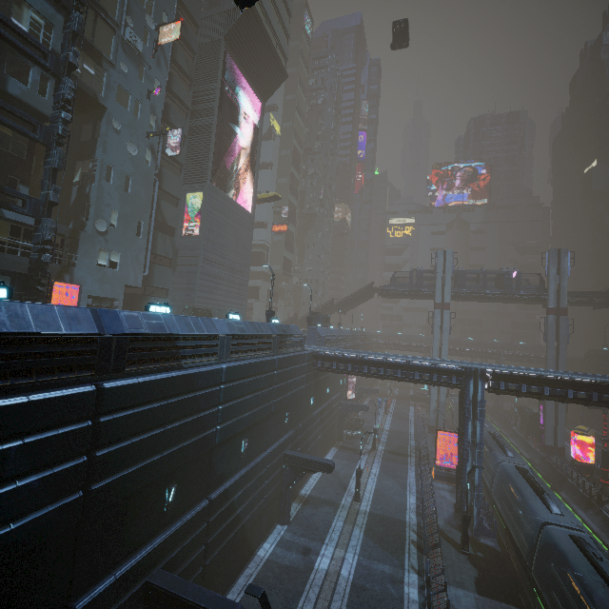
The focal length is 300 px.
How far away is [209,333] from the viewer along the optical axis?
13977 mm

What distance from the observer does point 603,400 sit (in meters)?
20.2

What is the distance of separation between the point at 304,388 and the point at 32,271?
63.0ft

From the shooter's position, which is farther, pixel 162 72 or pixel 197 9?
pixel 197 9

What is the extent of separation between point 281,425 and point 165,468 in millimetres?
11404

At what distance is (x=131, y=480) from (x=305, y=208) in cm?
7257

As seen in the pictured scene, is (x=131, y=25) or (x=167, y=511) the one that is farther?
(x=131, y=25)

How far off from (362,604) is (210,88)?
4188 cm

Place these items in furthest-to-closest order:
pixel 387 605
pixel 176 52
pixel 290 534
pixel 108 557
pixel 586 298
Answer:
pixel 586 298 > pixel 176 52 > pixel 290 534 > pixel 387 605 > pixel 108 557

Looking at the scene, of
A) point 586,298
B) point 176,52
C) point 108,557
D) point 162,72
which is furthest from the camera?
point 586,298

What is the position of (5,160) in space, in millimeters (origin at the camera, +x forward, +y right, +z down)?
(17391, -17092, -8233)

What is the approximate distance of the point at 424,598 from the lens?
16.4 m

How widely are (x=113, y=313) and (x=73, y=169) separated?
61.3 feet

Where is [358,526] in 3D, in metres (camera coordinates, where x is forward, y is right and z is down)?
(21.97, 3.88, 16.03)

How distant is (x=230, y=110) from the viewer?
144ft

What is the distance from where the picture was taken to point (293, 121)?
2469 inches

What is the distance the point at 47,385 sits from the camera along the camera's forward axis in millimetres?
7711

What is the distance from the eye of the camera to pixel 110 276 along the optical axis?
22188 mm

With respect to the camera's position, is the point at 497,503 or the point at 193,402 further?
the point at 497,503

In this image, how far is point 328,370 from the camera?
2678 centimetres

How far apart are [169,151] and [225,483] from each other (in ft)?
93.2

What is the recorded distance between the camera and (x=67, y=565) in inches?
322

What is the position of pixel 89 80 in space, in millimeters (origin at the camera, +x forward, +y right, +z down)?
(20266, -14281, -14914)
